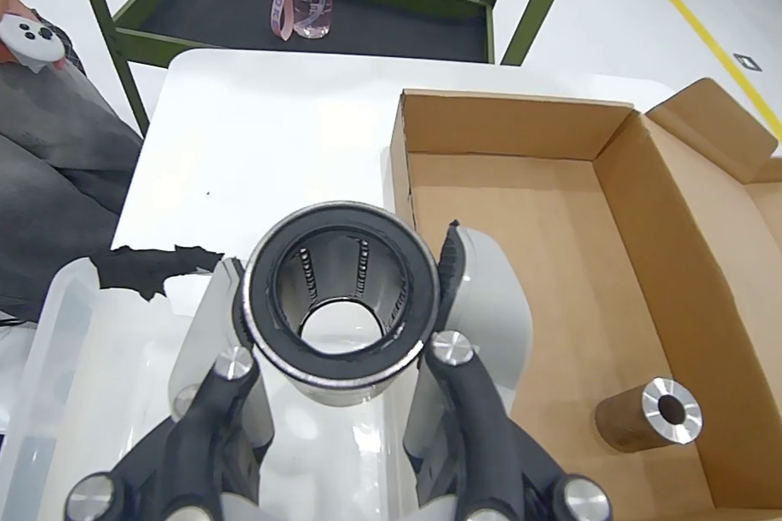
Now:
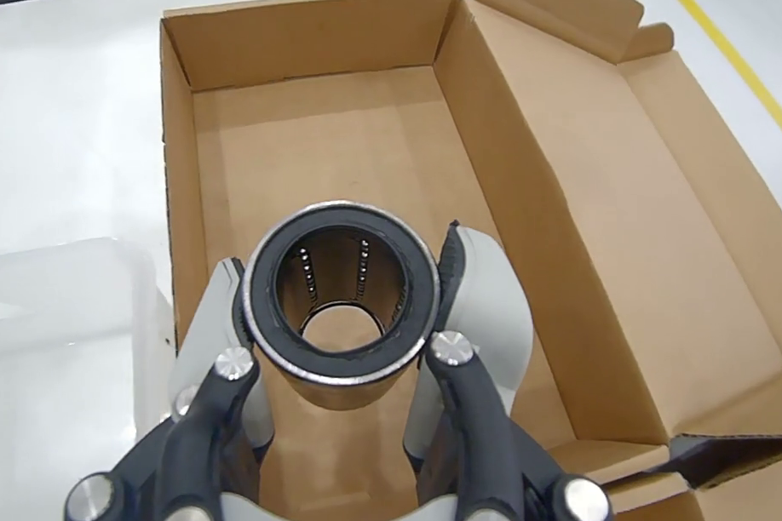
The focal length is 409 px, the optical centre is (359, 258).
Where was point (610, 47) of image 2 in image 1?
[743, 169]
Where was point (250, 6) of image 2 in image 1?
[472, 96]
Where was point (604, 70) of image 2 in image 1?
[736, 188]
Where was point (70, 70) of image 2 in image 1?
[292, 115]
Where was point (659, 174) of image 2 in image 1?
out of view
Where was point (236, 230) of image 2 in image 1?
hidden
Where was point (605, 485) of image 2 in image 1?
out of view
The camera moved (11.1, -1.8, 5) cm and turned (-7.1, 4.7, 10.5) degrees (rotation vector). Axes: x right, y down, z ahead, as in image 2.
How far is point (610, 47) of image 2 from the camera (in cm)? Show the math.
Same point in image 1: (743, 169)
Lens distortion: too large to triangulate
Estimated depth ≈ 36.5 cm
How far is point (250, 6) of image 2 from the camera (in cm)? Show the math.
Same point in image 1: (472, 96)
Lens distortion: small
Corrected for the turn = (472, 96) rotated by (7.1, -4.7, -10.5) degrees = (405, 21)
Shift in x = 405 - 250 = 155 px
Pixels from centre = 405 - 359 = 46 px
Depth = (focal length * move right - pixels from centre * move ahead) / shift = (409 * 11.1 - 46 * 5) / 155 = (4539.9 - 230) / 155 = 4309.9 / 155 = 27.8 cm
